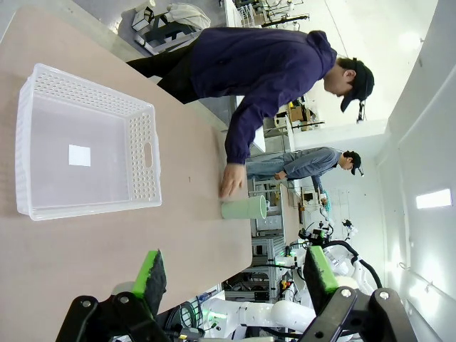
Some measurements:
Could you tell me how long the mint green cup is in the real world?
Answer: 6.3 inches
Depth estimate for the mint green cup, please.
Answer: 36.1 inches
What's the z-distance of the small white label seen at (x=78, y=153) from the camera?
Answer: 15.9 inches
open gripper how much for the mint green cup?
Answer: 2.7 inches
